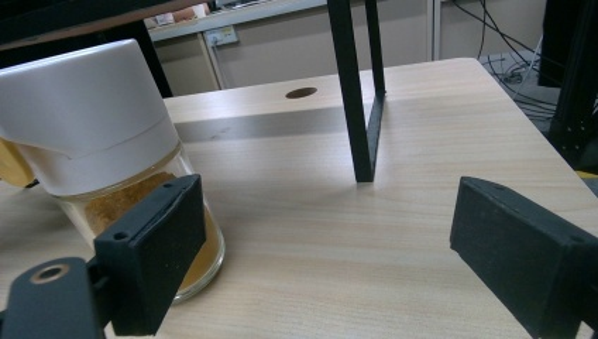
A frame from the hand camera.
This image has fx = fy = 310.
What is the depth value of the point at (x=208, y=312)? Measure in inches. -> 4.1 in
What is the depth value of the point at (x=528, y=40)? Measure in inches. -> 44.2 in
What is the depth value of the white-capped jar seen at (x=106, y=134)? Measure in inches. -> 3.0 in
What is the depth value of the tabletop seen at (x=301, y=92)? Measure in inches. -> 13.2 in
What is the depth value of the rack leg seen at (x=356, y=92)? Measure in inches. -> 5.0 in
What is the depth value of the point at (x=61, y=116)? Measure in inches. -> 2.8 in
